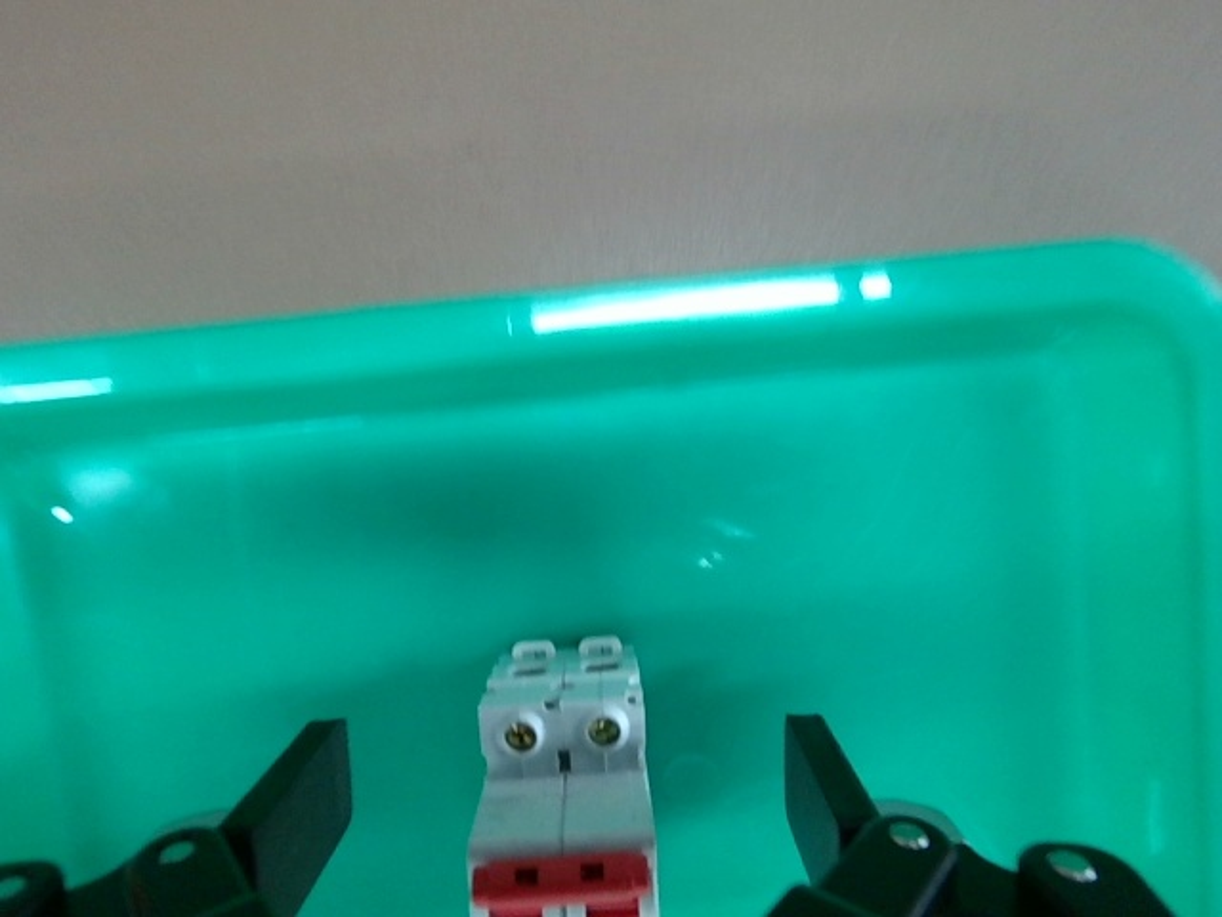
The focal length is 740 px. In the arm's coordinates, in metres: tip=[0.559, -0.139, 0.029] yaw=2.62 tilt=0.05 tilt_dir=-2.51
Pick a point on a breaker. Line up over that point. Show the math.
Breaker: pixel (562, 845)
Where the gripper would land: (567, 730)
Gap right in the image ≈ 0.000 m
Gap up in the image ≈ -0.007 m
Image right, in the arm's axes = (cos(yaw), sin(yaw)) = (cos(2.62), sin(2.62)) = (-0.867, 0.498)
Image up, in the arm's axes = (-sin(yaw), cos(yaw)) = (-0.498, -0.867)
Move = gap right · image right + gap up · image up = 0.000 · (-0.867, 0.498) + (-0.007) · (-0.498, -0.867) = (0.003, 0.006) m
Target = tip + move = (0.559, -0.139) + (0.003, 0.006) = (0.562, -0.133) m
Distance to move = √(0.003² + 0.006²) = 0.007 m
Already lined up (within 0.02 m)? 0.007 < 0.02, so yes
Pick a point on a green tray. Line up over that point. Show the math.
Green tray: pixel (898, 497)
Where the gripper would land: (567, 730)
Gap right in the image ≈ 0.088 m
Gap up in the image ≈ 0.046 m
Image right, in the arm's axes = (cos(yaw), sin(yaw)) = (cos(2.62), sin(2.62)) = (-0.867, 0.498)
Image up, in the arm's axes = (-sin(yaw), cos(yaw)) = (-0.498, -0.867)
Move = gap right · image right + gap up · image up = 0.088 · (-0.867, 0.498) + 0.046 · (-0.498, -0.867) = (-0.099, 0.004) m
Target = tip + move = (0.559, -0.139) + (-0.099, 0.004) = (0.460, -0.135) m
Distance to move = √((-0.099)² + 0.004²) = 0.099 m
Already lined up (within 0.02 m)? 0.099 ≥ 0.02, so no
